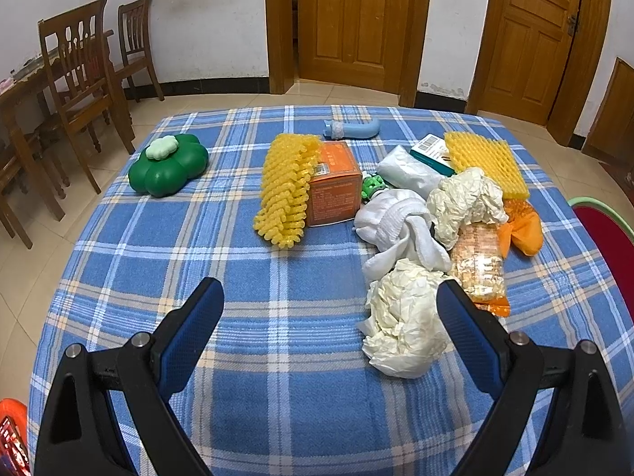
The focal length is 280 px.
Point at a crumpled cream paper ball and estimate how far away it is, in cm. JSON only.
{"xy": [403, 327], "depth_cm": 12.8}
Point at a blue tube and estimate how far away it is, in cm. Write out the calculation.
Position in the image: (353, 129)
Edge pixels: (324, 130), (379, 129)
Size in pixels = sqrt((379 - 324)^2 + (130 - 129)^2) = 55 px
Real size ≈ 6.7 cm
Depth = focal length * real size / size in pixels = 280 * 6.7 / 55 = 34.1 cm
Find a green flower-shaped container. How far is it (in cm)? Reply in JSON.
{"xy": [169, 169], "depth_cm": 23.8}
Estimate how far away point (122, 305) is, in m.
0.157
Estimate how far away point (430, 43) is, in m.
1.377
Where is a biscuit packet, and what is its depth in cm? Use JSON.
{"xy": [479, 266], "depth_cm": 17.0}
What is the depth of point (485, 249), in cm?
17.7
